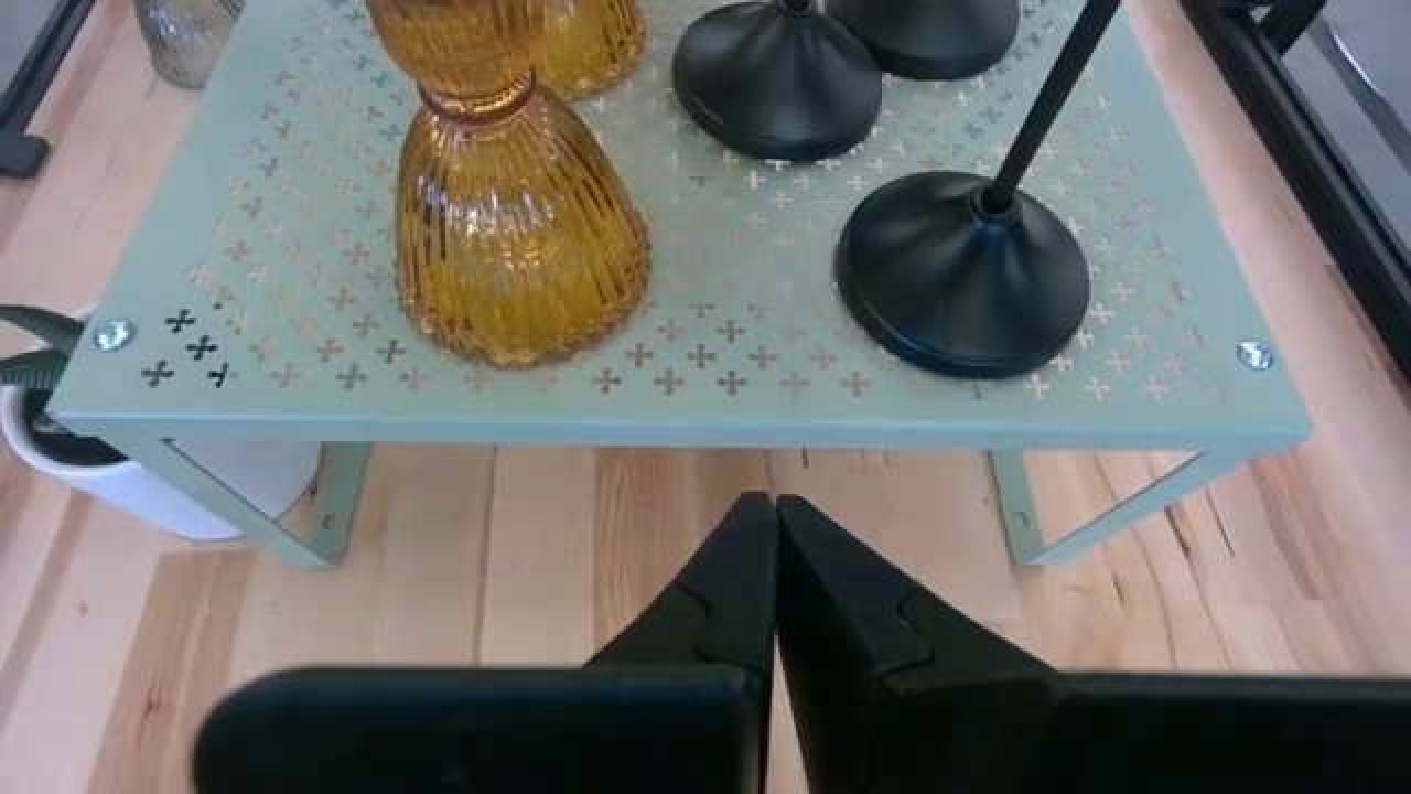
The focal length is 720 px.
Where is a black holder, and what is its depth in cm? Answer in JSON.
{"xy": [777, 78], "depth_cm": 20.5}
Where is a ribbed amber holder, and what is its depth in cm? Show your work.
Location: (521, 232)
Endpoints: (398, 188), (608, 165)
Size in the image = √((608 - 398)² + (188 - 165)²) = 211 px
Actual size ≈ 4.8 cm
Depth = focal length · actual size / size in the image = 720 · 4.8 / 211 = 16.4 cm
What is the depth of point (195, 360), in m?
0.178
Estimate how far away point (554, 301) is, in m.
0.173
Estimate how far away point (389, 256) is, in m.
0.196
